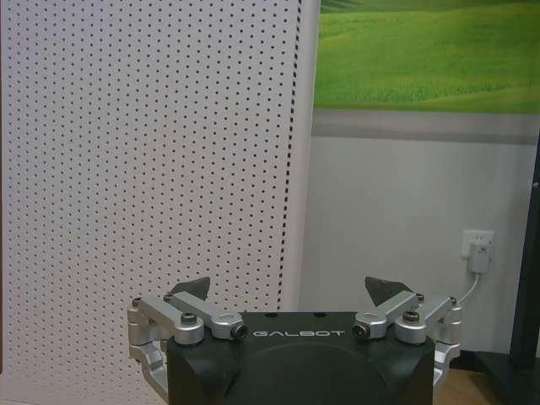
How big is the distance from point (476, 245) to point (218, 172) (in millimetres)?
808

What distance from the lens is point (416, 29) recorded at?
0.947 metres

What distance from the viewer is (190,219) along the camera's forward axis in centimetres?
56.2

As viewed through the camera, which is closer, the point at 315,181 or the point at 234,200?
the point at 234,200

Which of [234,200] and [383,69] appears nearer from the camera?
[234,200]

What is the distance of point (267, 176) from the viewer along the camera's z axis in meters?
0.538

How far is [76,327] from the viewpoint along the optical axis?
60.7 centimetres

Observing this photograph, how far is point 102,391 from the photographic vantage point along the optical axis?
0.609 m

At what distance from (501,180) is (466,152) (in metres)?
0.130

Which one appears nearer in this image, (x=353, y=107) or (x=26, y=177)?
(x=26, y=177)

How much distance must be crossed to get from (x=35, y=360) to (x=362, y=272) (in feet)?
2.764

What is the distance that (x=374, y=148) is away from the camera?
997mm

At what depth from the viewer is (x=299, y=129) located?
53.4cm

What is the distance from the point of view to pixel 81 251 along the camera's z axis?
594 millimetres

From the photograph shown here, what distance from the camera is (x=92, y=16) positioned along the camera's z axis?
55.2cm

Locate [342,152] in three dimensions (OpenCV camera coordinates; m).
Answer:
(0.221, -0.167, 1.012)

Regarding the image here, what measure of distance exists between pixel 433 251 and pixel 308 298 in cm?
41.0

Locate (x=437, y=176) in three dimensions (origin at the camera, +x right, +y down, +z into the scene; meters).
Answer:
(0.494, -0.089, 0.976)

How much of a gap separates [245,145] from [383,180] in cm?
60.1

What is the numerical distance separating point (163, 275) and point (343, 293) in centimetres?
65.5

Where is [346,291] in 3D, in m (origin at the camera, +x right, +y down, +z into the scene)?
(0.241, 0.268, 1.052)
